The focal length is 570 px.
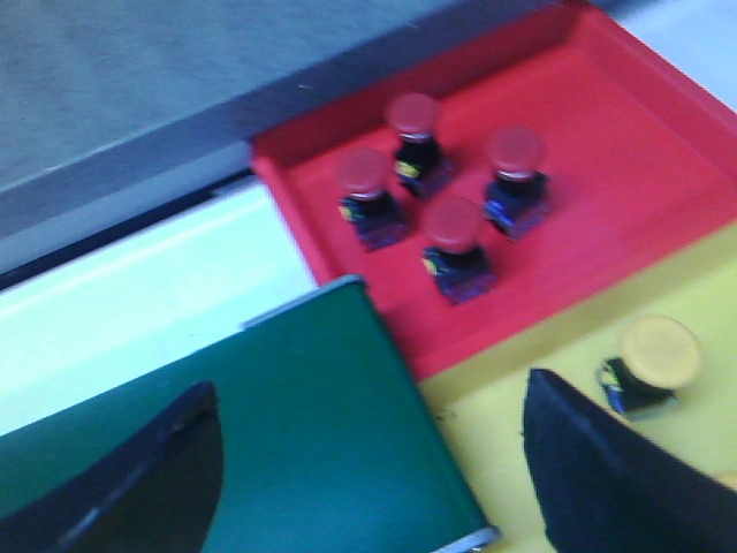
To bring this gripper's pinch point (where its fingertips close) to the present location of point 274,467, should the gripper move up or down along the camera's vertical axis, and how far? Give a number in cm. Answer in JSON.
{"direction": "down", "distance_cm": 7.2}

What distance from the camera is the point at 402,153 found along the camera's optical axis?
41.9 centimetres

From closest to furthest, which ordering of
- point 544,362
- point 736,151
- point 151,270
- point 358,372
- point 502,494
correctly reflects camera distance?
point 358,372
point 502,494
point 544,362
point 736,151
point 151,270

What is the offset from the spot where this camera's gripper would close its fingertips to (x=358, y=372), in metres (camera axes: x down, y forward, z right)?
(0.028, 0.195, -0.006)

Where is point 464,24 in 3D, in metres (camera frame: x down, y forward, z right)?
(-0.186, 0.446, 0.078)

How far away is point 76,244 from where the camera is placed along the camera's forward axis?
1.584ft

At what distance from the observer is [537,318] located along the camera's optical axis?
352mm

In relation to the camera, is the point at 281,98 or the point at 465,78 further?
the point at 465,78

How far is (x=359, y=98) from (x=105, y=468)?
0.415 m

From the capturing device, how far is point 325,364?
1.037 ft

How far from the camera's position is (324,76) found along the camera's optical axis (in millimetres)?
427

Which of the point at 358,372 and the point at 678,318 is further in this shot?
the point at 678,318

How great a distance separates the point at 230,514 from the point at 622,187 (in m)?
0.347

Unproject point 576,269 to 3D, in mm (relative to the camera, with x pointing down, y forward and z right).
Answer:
(4, 397, 148)

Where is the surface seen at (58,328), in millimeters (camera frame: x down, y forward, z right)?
(51, 444, -238)

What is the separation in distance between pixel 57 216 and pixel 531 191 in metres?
0.344

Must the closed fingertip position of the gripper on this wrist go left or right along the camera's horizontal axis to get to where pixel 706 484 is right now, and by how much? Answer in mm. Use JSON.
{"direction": "right", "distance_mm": 41}

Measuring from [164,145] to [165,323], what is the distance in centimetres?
13.2

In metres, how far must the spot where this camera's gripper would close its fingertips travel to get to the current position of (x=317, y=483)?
0.186

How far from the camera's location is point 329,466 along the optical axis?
287 millimetres

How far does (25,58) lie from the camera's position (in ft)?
1.561

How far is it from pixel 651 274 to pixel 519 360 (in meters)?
0.101

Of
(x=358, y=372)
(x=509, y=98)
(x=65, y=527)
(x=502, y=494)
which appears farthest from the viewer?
(x=509, y=98)

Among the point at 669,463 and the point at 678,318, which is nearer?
the point at 669,463

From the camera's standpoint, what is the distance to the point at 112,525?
0.070 m

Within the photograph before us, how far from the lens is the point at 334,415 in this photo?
0.986 feet

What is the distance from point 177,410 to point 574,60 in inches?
19.91
